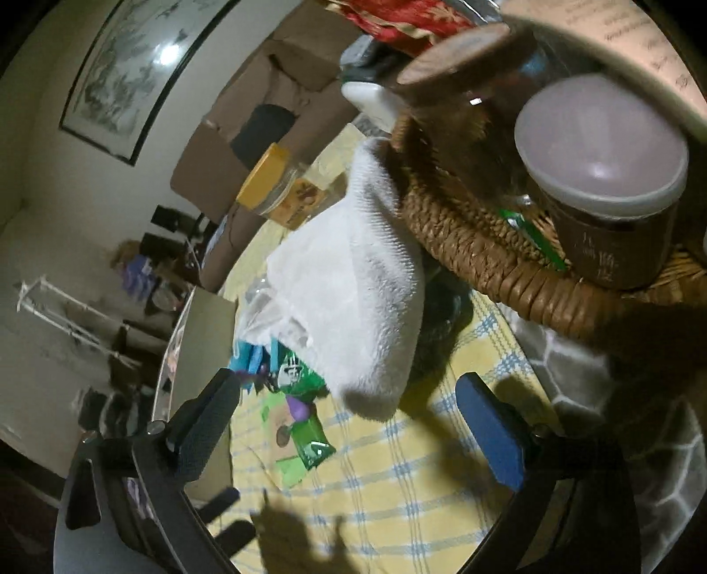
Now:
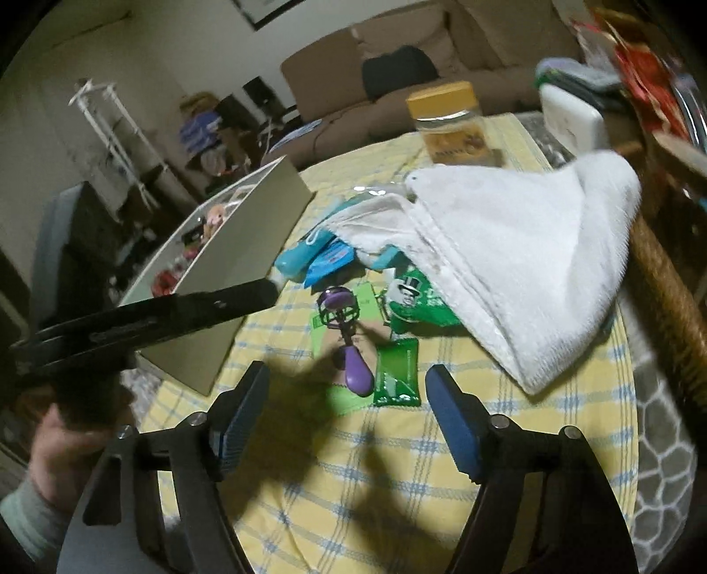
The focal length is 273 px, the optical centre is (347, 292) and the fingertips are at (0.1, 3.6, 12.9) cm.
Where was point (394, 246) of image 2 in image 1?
[273, 337]
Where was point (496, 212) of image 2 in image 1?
[326, 260]
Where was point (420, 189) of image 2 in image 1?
[272, 277]
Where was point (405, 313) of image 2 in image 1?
[295, 390]
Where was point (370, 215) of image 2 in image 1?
[259, 313]
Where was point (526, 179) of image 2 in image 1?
[339, 210]
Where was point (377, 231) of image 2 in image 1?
[269, 324]
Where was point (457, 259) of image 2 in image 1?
[308, 327]
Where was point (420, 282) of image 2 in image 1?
[298, 358]
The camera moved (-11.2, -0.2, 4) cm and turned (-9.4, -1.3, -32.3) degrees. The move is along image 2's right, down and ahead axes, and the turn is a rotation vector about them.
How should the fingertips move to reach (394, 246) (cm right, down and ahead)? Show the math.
Same point in image 1: (273, 337)
Lens distortion: small
Without the rotation = (273, 337) rotated by (9.4, 1.3, 32.3) degrees = (279, 250)
Parallax in x = 279 - 394 = -115 px
Pixels from centre = 279 - 347 = -68 px
Depth = (focal length * move right - pixels from centre * move ahead) / parallax = (273 * (-11.2) - (-68) * 4) / (-115) = (-3057.6 - (-272)) / (-115) = -2785.6 / (-115) = 24.2 cm
Right of the camera ≈ 4.3 cm
Down from the camera ≈ -4.3 cm
Offset = (right, down, depth) - fingertips = (4.3, -4.3, 24.2) - (0.1, 3.6, 12.9) = (4.2, -7.9, 11.3) cm
Between the fingers? no
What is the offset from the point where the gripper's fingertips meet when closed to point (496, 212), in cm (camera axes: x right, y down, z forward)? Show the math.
Same point in image 1: (326, 260)
Lens distortion: too large to triangulate
Depth ≈ 19.4 cm
Right of the camera ≈ 12.3 cm
Down from the camera ≈ -6.7 cm
Offset = (right, down, depth) - fingertips = (12.3, -6.7, 19.4) - (0.1, 3.6, 12.9) = (12.2, -10.3, 6.5) cm
Between the fingers? no
